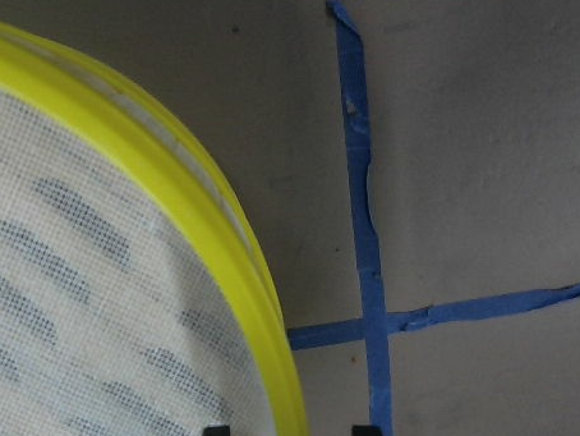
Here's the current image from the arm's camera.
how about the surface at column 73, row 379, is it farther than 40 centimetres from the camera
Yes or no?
no
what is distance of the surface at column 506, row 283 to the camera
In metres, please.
0.262 metres
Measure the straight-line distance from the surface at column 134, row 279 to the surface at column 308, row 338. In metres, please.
0.123 metres
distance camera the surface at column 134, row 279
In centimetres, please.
14.7 centimetres
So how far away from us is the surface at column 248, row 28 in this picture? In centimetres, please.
22.4 centimetres
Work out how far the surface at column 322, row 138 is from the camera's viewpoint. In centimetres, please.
23.7 centimetres
